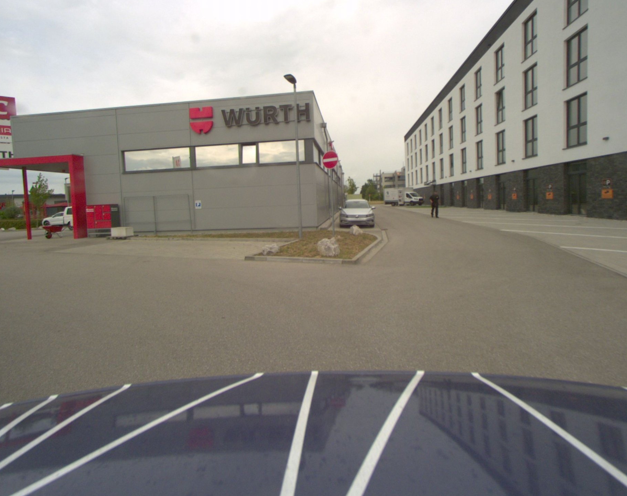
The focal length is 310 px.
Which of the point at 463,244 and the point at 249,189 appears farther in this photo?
the point at 249,189

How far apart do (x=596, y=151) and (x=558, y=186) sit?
3.15 m

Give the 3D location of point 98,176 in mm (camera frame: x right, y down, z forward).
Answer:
(-11243, -3729, 16106)

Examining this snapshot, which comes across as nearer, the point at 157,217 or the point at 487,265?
the point at 487,265

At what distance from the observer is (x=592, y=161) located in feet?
47.2

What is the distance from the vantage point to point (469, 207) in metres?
30.7

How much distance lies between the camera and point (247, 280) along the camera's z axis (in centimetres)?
671

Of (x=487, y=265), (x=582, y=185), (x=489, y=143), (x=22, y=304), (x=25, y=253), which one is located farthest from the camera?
(x=489, y=143)

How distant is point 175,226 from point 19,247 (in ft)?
23.1

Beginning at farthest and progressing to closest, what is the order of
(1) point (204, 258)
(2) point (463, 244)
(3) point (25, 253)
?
(3) point (25, 253)
(2) point (463, 244)
(1) point (204, 258)

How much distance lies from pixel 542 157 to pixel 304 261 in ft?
60.6

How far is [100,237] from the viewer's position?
54.8 feet

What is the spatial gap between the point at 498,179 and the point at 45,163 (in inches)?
1173

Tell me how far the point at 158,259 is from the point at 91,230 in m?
8.86

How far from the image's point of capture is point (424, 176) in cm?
4906

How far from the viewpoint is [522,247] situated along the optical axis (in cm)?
920

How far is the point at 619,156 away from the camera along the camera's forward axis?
1293cm

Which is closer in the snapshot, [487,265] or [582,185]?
[487,265]

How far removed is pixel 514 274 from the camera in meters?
6.32

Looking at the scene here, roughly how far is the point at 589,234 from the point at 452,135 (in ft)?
90.9

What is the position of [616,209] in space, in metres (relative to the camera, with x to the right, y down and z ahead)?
(13.22, -1.71, 13.42)

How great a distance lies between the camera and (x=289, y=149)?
14659mm

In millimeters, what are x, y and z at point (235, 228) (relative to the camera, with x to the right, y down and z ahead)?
(-3873, -1011, 15614)
